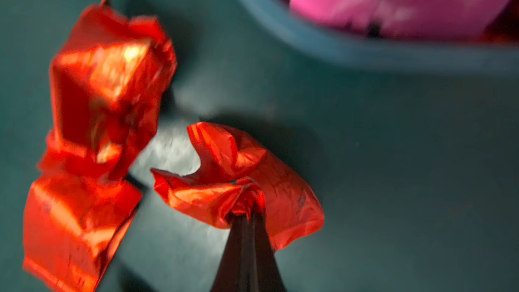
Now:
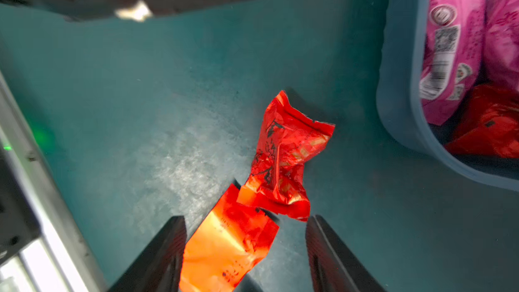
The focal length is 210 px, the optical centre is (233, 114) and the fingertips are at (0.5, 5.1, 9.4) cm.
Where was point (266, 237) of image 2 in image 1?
[119, 210]
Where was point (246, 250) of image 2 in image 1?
[85, 231]
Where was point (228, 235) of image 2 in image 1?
[59, 215]
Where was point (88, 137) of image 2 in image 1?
out of view
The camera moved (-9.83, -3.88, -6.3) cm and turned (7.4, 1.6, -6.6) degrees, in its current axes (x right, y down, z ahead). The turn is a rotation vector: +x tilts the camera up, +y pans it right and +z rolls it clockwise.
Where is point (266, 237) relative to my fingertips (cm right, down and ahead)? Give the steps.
In image 1: (119, 210)
Lens distortion: small
Without the rotation = (119, 210) rotated by (-7.4, -1.6, 6.6) degrees = (90, 231)
Shift in x = 90 - 266 = -176 px
Pixels from centre = 90 - 233 = -143 px
Depth = (focal length · move right - pixels from centre · move ahead) / shift = (210 · (-9.83) - (-143) · (-6.3)) / (-176) = (-2064.3 - 900.9) / (-176) = -2965.2 / (-176) = 16.8 cm
Right of the camera ≈ 2.6 cm
Down from the camera ≈ 9.2 cm
From the fingertips = (right, down, depth) - fingertips = (2.6, 9.2, 16.8) - (0.5, 5.1, 9.4) = (2.1, 4.1, 7.4) cm
Between the fingers? no
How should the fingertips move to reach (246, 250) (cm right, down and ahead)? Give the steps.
In image 1: (85, 231)
Lens distortion: small
Without the rotation = (85, 231) rotated by (-7.4, -1.6, 6.6) degrees = (48, 252)
Shift in x = 48 - 246 = -198 px
Pixels from centre = 48 - 233 = -185 px
Depth = (focal length · move right - pixels from centre · move ahead) / shift = (210 · (-9.83) - (-185) · (-6.3)) / (-198) = (-2064.3 - 1165.5) / (-198) = -3229.8 / (-198) = 16.3 cm
Right of the camera ≈ 0.9 cm
Down from the camera ≈ 9.9 cm
From the fingertips = (right, down, depth) - fingertips = (0.9, 9.9, 16.3) - (0.5, 5.1, 9.4) = (0.4, 4.8, 6.9) cm
Between the fingers? no
